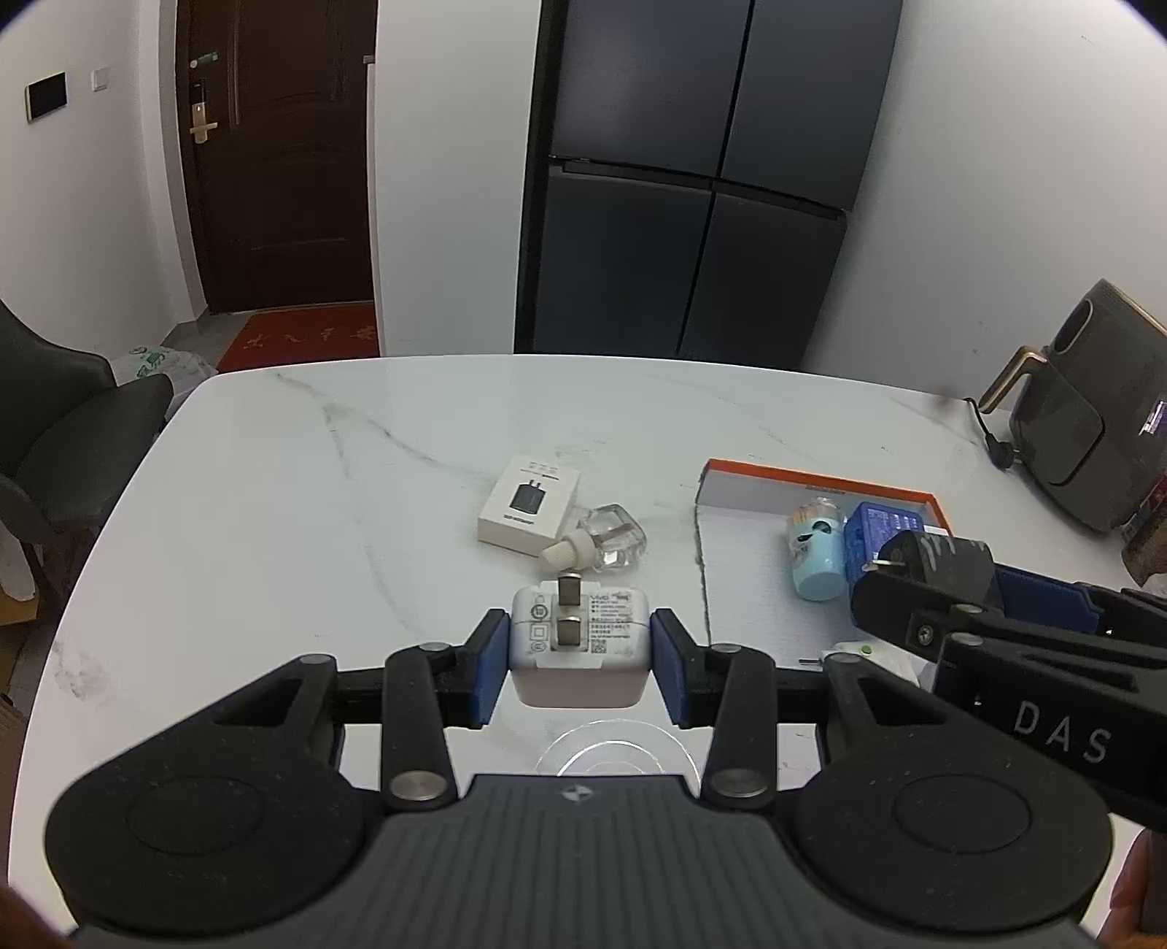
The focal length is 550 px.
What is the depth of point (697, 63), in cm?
87.4
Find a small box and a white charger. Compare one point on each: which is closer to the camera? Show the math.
Small box: pixel (529, 505), depth ≈ 38.7 cm
White charger: pixel (581, 650), depth ≈ 13.6 cm
Compare the depths: 13.6 < 38.7
Closer to the camera: white charger
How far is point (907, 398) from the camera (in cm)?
63.8
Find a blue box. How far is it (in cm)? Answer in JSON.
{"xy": [873, 525], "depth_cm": 33.8}
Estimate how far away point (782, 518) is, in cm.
43.8
